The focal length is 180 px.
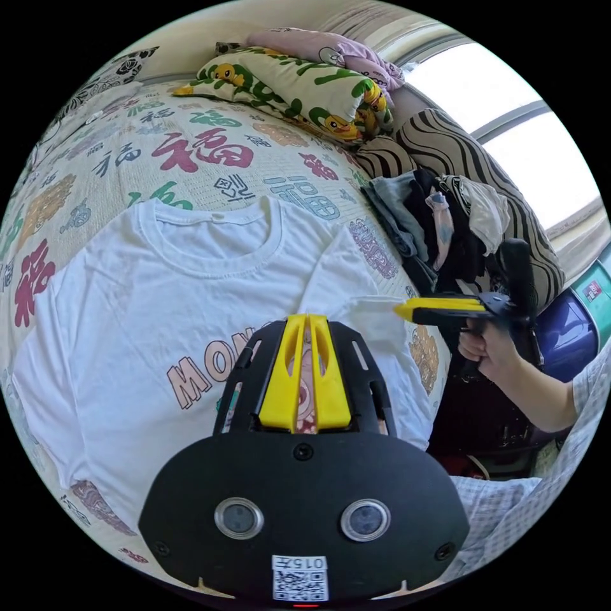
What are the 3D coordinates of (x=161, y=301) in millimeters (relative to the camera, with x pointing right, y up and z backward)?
(-159, 12, -153)

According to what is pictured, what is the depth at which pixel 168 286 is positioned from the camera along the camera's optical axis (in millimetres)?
161

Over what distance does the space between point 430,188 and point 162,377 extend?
77.2 cm

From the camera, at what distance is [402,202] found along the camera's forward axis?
0.473 meters

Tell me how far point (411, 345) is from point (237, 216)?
1.423 ft

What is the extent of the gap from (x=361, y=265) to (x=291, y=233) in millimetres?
157

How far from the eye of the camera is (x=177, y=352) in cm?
15.2

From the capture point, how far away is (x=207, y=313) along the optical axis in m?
0.179

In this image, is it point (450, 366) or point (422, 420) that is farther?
point (450, 366)

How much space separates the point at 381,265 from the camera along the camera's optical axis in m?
0.399

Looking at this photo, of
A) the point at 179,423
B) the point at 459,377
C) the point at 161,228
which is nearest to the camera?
the point at 179,423

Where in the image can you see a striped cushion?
(471, 165)

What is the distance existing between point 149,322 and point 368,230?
48.1cm

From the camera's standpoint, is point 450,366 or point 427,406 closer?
point 427,406

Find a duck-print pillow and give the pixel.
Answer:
(286, 83)

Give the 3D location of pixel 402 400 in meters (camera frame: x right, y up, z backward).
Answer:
(0.193, -0.180, -0.310)

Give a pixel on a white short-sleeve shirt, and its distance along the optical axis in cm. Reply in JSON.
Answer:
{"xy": [159, 293], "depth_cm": 15.4}

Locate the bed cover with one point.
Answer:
[191,146]

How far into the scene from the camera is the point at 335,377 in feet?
0.254

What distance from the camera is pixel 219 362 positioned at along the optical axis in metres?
0.173

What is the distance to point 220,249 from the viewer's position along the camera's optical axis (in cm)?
20.4
